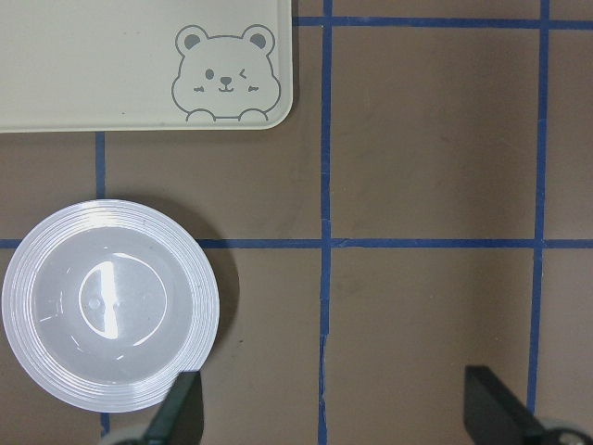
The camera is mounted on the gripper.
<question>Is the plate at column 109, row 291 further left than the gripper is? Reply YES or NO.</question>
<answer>YES.</answer>
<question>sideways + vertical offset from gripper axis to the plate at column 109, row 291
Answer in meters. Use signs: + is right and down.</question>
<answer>[-0.22, 0.05]</answer>
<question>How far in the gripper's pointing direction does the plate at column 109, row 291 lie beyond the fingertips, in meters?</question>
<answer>0.30</answer>
